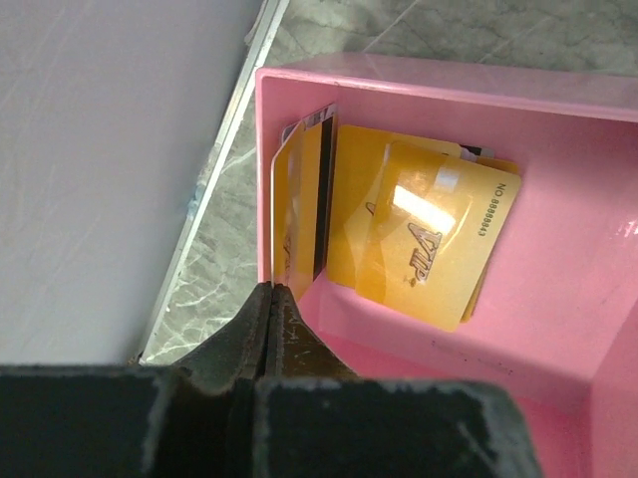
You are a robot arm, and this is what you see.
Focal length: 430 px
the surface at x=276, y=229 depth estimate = 0.160 m
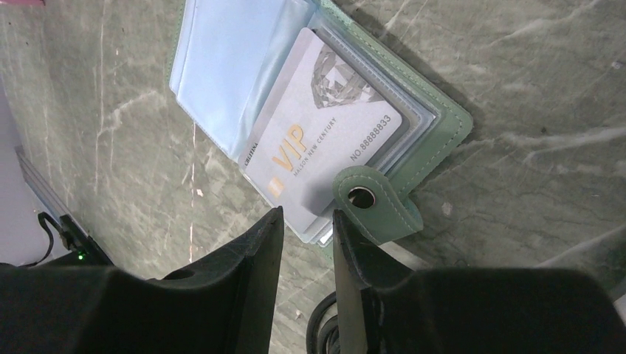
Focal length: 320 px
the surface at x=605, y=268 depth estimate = 0.100 m
